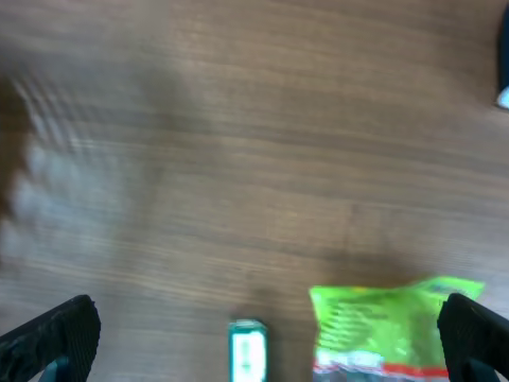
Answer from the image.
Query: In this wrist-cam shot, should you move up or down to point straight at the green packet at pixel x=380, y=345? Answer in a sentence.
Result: From the wrist cam's viewpoint, getting the tool on the green packet at pixel x=380, y=345 means going down.
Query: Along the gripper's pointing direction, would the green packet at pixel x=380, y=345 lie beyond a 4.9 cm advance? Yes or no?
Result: yes
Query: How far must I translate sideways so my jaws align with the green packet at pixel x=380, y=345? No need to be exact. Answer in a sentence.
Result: Relative to the jaws, the side-to-side position of the green packet at pixel x=380, y=345 is 8 cm to the right.
